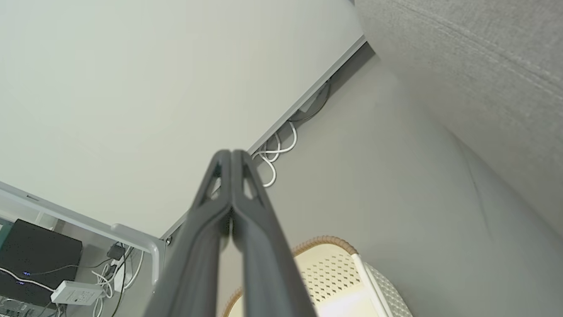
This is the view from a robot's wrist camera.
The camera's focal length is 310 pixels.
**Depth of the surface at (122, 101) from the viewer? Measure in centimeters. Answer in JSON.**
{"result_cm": 69.7}

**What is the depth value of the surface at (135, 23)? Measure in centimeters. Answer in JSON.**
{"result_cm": 60.0}

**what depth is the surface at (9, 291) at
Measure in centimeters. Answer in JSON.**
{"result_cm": 141.5}

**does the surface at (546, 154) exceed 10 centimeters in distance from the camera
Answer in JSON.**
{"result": true}

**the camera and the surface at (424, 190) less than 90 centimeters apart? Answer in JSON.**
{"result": true}

